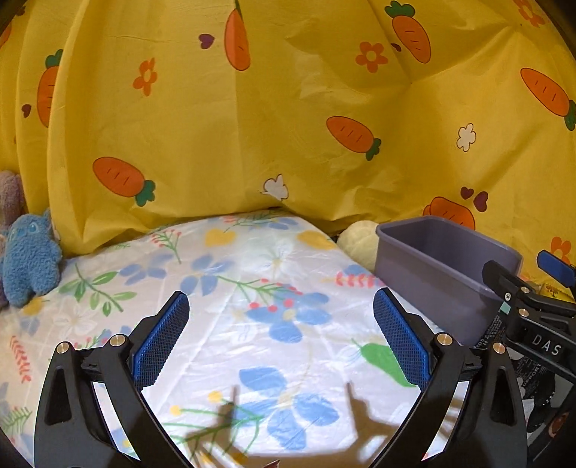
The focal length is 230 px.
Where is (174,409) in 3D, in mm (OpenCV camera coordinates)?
(-108, 171, 151)

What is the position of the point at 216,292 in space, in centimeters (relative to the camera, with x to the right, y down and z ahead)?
(-10.5, 8.6, 31.7)

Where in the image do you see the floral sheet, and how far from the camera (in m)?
(247, 291), 0.319 m

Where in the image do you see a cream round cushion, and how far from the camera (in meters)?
[359,242], 0.477 meters

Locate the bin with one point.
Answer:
(445, 260)

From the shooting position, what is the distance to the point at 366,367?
0.665 ft

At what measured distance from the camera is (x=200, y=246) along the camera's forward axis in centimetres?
41.4

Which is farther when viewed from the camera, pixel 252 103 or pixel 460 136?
pixel 460 136

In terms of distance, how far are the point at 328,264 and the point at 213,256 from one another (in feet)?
0.656

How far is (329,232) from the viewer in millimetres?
613

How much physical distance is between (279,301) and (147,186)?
0.393 m

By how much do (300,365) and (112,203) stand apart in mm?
506

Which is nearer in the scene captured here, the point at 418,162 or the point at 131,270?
the point at 131,270

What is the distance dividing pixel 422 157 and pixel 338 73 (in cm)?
31.1

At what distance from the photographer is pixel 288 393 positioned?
0.600 feet

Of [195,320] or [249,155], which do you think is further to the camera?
[249,155]

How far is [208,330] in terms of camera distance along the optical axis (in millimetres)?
254

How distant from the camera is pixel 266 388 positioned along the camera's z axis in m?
0.188

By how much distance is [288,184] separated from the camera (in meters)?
0.479

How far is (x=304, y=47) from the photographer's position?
41.0 centimetres
